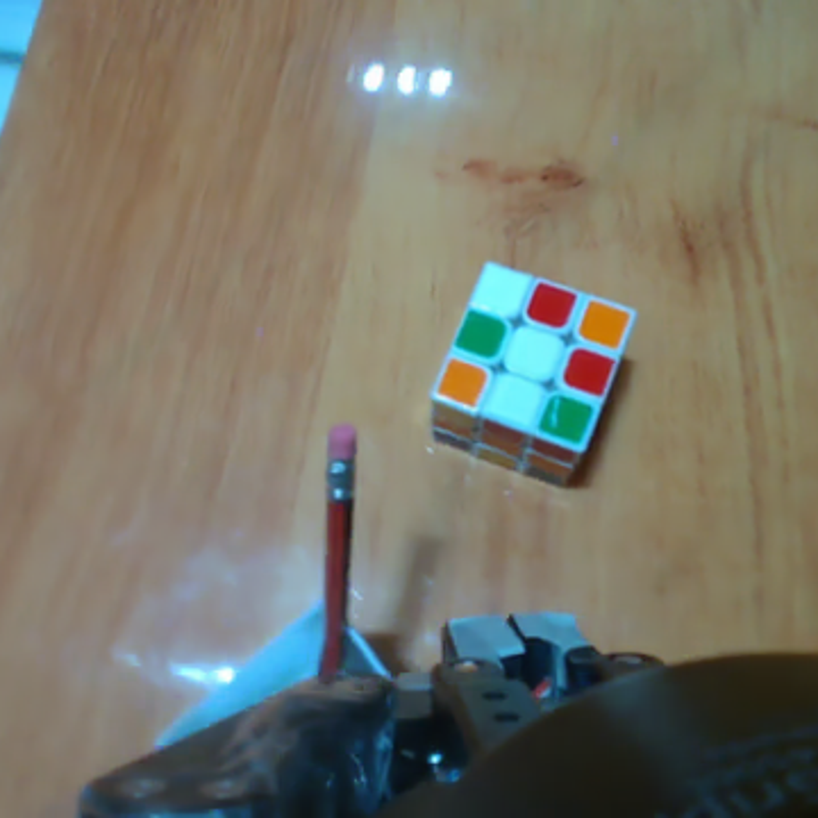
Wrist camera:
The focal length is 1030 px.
The width of the multicoloured cube is 54 millimeters.
